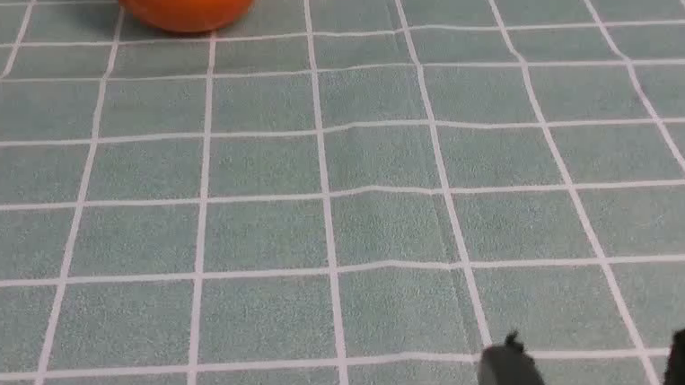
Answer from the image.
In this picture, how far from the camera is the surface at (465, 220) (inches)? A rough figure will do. Roughly 12 in.
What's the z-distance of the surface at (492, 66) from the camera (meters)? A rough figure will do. It's about 0.38 m away.
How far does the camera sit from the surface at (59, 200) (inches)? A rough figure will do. The surface at (59, 200) sits about 12 in away.
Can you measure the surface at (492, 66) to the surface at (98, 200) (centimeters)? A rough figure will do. Approximately 19 cm.
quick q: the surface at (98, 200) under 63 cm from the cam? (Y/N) Y
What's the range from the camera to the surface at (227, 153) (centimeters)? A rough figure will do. It's roughly 33 cm from the lens.
